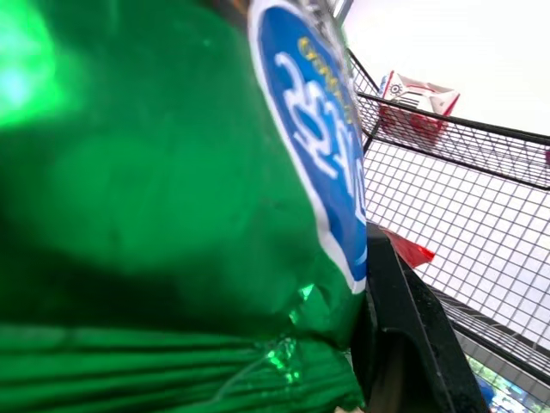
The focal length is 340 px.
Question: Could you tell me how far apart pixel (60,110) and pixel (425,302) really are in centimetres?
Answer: 7.2

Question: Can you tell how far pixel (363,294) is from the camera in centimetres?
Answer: 6.9

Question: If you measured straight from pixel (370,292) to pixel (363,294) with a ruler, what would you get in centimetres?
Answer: 0.2

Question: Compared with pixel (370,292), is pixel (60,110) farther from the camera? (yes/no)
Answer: No

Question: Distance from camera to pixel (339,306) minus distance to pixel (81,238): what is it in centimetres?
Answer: 2.2

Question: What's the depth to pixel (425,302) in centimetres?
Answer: 7.0

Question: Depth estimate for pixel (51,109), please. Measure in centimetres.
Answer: 4.0

